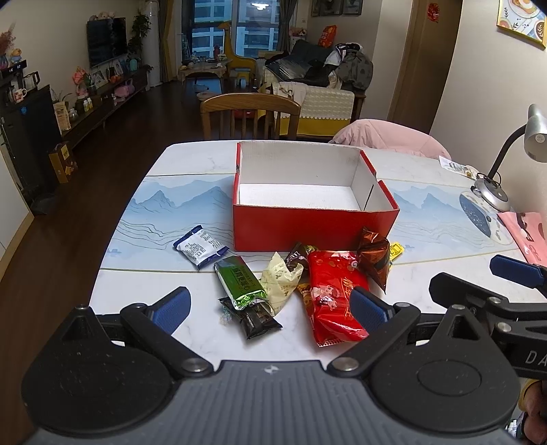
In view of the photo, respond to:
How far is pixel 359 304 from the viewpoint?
0.395ft

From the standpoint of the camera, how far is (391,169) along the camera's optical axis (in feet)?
2.312

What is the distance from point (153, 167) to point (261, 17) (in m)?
4.779

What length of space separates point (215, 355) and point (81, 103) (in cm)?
318.6

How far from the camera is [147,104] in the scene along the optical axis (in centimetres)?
309.7

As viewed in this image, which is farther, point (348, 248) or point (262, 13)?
point (262, 13)

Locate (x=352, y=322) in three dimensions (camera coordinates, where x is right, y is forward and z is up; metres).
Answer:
(0.106, 0.304, -0.121)

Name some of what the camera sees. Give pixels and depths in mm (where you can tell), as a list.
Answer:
- worktop [418,277]: 428 mm
- small yellow sweet [396,250]: 458 mm
- red box [315,226]: 406 mm
- desk lamp [496,195]
- cream wrapper [280,282]: 355 mm
- blue-and-white packet [201,247]: 423 mm

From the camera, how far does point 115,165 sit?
193.3 cm

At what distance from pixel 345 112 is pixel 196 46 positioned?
11.866ft

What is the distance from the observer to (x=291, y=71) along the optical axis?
91.32 inches

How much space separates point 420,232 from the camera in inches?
20.34

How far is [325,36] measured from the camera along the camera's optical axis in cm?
249.4

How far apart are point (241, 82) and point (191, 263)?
14.799ft

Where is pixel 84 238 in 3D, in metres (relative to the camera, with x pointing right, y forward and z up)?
(-1.196, 1.332, -0.068)

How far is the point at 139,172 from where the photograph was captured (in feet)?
6.111

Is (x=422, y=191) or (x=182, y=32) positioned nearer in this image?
(x=422, y=191)

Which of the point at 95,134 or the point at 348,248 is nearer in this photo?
the point at 348,248
